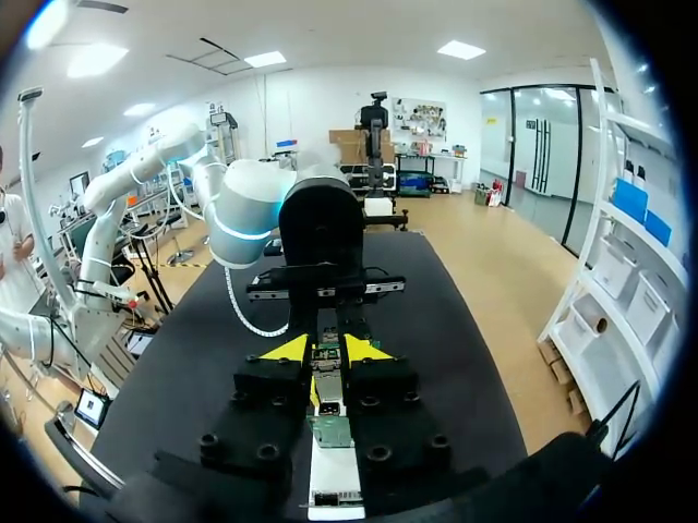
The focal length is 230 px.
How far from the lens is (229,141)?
143.32 inches

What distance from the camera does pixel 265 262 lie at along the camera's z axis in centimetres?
63.4

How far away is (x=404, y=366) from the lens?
0.264 feet

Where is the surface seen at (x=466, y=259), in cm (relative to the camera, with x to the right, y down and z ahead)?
(123.0, 5.1, 191.8)

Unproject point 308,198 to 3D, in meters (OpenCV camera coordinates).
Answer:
(-0.021, -0.044, 0.178)

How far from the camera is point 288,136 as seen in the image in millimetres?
3730

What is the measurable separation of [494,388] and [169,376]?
556 millimetres

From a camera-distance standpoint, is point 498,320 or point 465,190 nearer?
point 498,320

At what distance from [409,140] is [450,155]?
870mm

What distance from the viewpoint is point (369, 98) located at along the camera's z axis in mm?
3377

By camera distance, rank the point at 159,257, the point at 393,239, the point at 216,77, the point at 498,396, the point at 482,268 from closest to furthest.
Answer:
the point at 498,396 → the point at 393,239 → the point at 482,268 → the point at 159,257 → the point at 216,77

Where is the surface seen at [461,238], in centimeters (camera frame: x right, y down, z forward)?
(141.5, -18.3, 229.8)

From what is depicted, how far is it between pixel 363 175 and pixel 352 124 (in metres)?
1.233

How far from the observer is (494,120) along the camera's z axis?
3.057 m

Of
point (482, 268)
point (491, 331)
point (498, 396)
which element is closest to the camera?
point (498, 396)

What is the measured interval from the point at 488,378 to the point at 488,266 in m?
1.919

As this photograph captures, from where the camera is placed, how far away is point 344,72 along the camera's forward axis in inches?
123.62

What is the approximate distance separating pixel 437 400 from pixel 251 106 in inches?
184.94

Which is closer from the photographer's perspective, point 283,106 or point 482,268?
point 482,268

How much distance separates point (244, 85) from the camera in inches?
126.86

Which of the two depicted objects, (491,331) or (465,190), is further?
(465,190)

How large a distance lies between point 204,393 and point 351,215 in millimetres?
357

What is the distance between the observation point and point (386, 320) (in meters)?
0.420
